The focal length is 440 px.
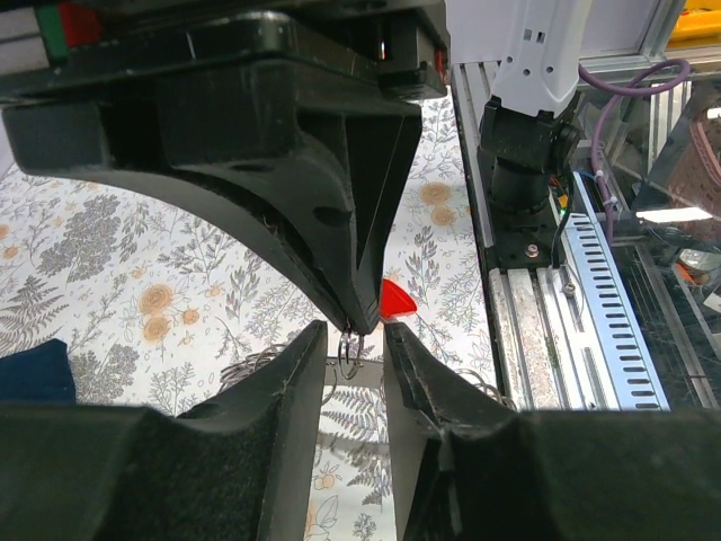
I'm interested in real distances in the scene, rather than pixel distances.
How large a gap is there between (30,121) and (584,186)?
566 mm

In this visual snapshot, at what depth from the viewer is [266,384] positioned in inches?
3.47

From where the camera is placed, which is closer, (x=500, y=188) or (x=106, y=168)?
(x=106, y=168)

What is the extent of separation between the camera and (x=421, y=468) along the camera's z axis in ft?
0.209

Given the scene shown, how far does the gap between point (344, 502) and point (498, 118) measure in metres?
0.363

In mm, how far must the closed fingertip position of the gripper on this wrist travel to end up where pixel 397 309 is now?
47

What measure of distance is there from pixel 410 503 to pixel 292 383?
31 millimetres

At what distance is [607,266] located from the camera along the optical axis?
0.455 m

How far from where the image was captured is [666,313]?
1.365 ft

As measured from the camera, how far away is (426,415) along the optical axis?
0.236 feet

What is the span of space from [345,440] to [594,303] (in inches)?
10.86

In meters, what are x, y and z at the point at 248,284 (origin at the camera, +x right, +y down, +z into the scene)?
(-0.130, 0.009, 0.497)

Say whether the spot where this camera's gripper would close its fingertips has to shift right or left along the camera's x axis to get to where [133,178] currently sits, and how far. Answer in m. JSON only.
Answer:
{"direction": "left", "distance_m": 0.036}

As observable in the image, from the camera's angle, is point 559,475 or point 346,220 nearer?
point 559,475

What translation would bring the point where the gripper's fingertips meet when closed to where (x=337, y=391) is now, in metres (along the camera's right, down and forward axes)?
(-0.021, 0.089, 0.262)

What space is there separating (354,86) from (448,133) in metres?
0.569

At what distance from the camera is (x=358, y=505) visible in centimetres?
35.3

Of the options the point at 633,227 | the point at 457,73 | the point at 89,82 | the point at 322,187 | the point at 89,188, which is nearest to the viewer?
the point at 89,82

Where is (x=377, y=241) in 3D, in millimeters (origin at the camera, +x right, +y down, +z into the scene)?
(5, -12, 152)

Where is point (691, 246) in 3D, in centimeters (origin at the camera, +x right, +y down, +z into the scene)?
(34.4, -3.2, 45.5)

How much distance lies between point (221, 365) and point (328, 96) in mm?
415

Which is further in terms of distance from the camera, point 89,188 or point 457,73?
point 457,73

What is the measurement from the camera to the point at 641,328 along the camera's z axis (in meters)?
0.411

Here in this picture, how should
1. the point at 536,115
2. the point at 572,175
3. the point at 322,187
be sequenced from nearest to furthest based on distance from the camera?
the point at 322,187, the point at 536,115, the point at 572,175

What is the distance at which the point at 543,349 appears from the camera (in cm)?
41.1

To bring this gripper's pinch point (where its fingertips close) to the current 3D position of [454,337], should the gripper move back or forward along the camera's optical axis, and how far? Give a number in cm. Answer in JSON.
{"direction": "forward", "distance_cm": 28.0}

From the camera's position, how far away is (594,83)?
38.8cm
